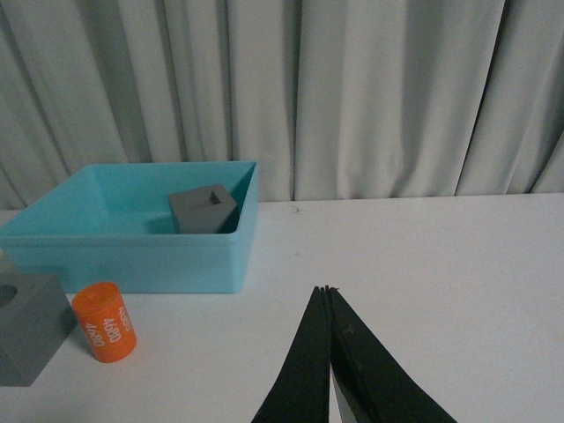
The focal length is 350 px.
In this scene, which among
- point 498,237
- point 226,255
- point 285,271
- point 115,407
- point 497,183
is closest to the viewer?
point 115,407

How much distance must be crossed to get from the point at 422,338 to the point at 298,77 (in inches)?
17.17

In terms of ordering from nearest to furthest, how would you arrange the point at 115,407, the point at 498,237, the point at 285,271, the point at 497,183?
the point at 115,407 → the point at 285,271 → the point at 498,237 → the point at 497,183

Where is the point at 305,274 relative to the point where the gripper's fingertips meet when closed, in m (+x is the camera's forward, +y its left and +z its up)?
(0.418, -0.026, -0.064)

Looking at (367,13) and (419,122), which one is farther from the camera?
(419,122)

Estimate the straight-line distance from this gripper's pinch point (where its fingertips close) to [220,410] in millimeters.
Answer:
306

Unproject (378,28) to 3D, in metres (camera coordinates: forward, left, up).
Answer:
(0.546, -0.150, 0.294)

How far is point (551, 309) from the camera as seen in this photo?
44.5cm

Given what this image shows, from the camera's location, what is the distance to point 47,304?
0.395 meters

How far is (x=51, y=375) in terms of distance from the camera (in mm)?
384

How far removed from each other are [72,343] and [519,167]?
80.0 centimetres

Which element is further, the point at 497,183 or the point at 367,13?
the point at 497,183

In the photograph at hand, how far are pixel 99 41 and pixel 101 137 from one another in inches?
6.26

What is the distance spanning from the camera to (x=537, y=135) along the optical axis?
2.098 feet

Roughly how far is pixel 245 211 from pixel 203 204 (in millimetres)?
97

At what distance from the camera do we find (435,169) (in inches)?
26.69

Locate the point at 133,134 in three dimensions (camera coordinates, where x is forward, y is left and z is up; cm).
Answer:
(64.3, 27.4, 15.0)

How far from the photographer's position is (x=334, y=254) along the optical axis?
559 millimetres

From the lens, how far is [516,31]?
1.715 feet

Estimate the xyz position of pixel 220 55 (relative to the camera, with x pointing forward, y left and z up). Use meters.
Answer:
(0.565, 0.100, 0.260)

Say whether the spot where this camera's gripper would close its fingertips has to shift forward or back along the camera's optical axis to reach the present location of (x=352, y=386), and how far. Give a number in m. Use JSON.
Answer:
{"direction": "back", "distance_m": 0.029}

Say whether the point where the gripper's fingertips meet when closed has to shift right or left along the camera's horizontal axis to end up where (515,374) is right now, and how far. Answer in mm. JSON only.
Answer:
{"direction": "right", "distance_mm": 240}

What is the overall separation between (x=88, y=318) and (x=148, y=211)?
1.116 ft

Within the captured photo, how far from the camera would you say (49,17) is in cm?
52.0

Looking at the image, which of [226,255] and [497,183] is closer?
[226,255]

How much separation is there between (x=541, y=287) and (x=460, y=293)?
0.116 m

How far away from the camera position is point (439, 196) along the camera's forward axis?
0.712 meters
